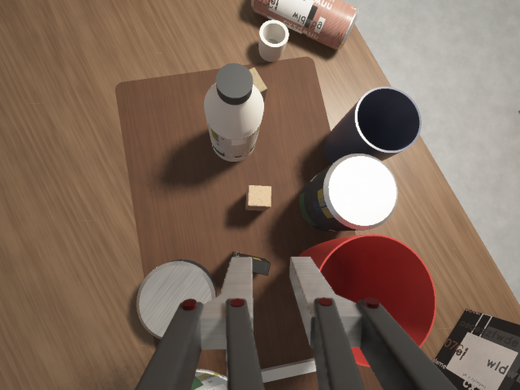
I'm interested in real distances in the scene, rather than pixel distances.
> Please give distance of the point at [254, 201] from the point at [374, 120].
0.185 metres.
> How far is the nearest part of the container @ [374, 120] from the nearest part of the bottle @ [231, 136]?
0.091 metres.
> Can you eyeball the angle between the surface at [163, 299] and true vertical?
90 deg.
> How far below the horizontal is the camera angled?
81 deg.
